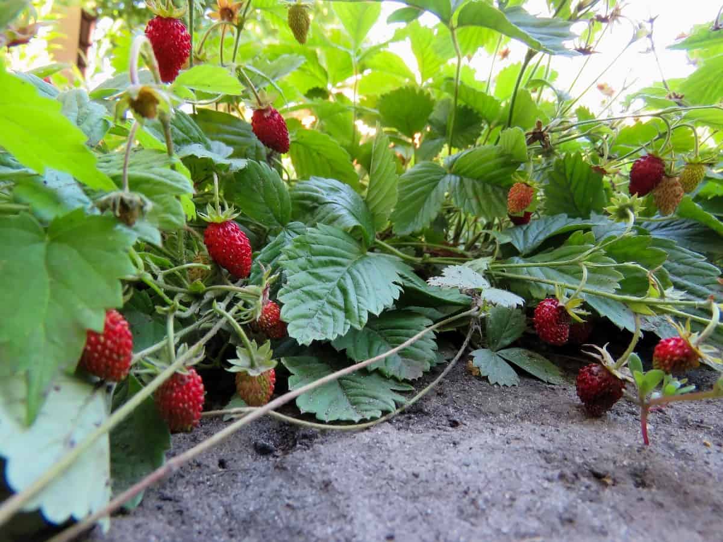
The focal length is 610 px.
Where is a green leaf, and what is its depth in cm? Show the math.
Position in the image: (137, 444)
Edges: (126, 509), (134, 337)
Span in the image = sqrt((134 - 126)^2 + (509 - 337)^2) = 172 px
Physical span ≈ 4.1 cm
Distance = focal length * physical span / span in the image = 610 * 4.1 / 172 = 14.5 cm
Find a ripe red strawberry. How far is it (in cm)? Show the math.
Position in the image: (109, 349)
Edges: (102, 378), (118, 311)
Span in the image = sqrt((118 - 102)^2 + (378 - 311)^2) = 69 px
Physical span ≈ 1.5 cm
Distance = focal length * physical span / span in the image = 610 * 1.5 / 69 = 13.3 cm
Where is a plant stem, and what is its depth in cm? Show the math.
Position in the image: (455, 91)
Edges: (449, 155), (455, 29)
Span in the image = sqrt((455 - 449)^2 + (155 - 29)^2) = 126 px
Physical span ≈ 5.7 cm
Distance = focal length * physical span / span in the image = 610 * 5.7 / 126 = 27.6 cm
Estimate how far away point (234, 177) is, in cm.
22.1
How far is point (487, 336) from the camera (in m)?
0.225
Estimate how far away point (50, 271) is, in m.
0.129
